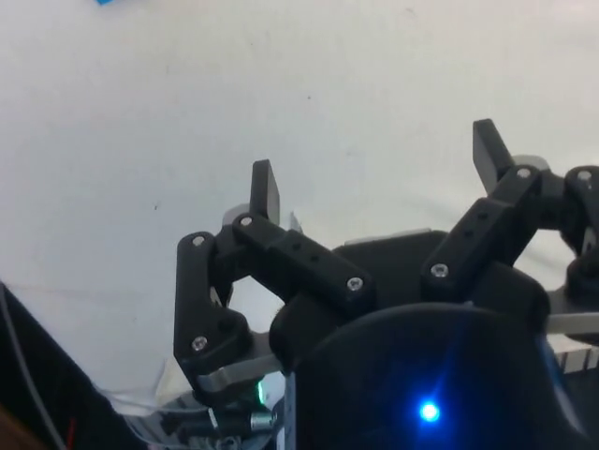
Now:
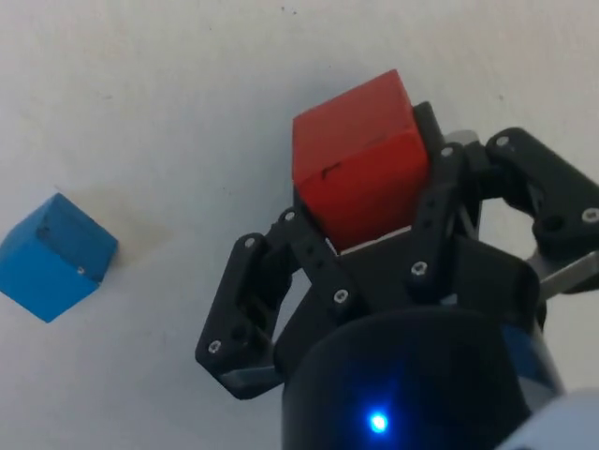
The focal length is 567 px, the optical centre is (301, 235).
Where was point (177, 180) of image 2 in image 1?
out of view
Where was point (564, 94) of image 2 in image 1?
out of view
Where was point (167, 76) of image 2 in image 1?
out of view
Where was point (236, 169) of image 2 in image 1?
out of view
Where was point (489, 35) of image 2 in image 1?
out of view
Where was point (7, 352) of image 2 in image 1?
[25, 47]
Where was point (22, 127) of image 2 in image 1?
out of view
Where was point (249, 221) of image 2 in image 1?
out of view
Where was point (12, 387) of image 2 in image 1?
[19, 85]
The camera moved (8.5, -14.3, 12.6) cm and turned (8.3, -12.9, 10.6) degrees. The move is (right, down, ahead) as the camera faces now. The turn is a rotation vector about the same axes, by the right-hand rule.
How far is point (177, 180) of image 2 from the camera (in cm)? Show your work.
Match in image 1: out of view, so can't triangulate
Depth by eye ≈ 36.3 cm
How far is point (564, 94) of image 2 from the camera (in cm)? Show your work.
Match in image 1: out of view, so can't triangulate
Depth by eye ≈ 33.9 cm
